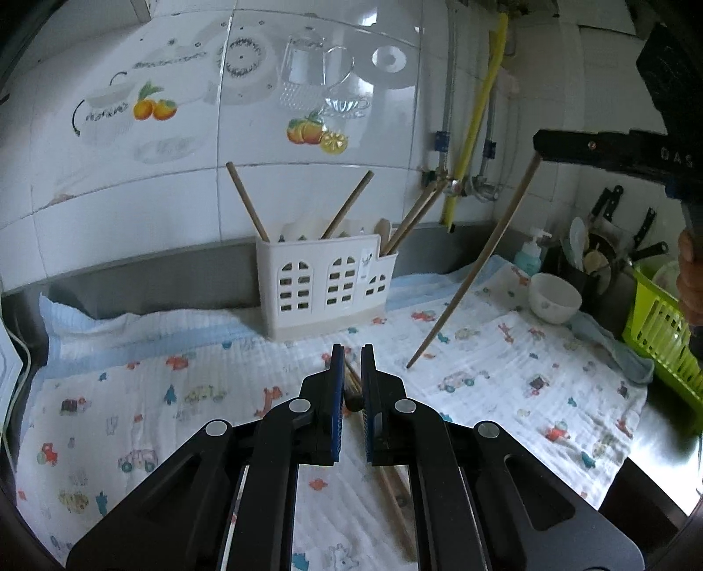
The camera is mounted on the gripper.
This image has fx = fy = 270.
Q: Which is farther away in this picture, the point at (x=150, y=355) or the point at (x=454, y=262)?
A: the point at (x=454, y=262)
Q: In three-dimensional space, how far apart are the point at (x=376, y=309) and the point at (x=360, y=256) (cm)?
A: ~10.7 cm
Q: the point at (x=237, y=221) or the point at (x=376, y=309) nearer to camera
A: the point at (x=237, y=221)
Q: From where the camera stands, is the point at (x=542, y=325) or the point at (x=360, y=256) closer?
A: the point at (x=360, y=256)
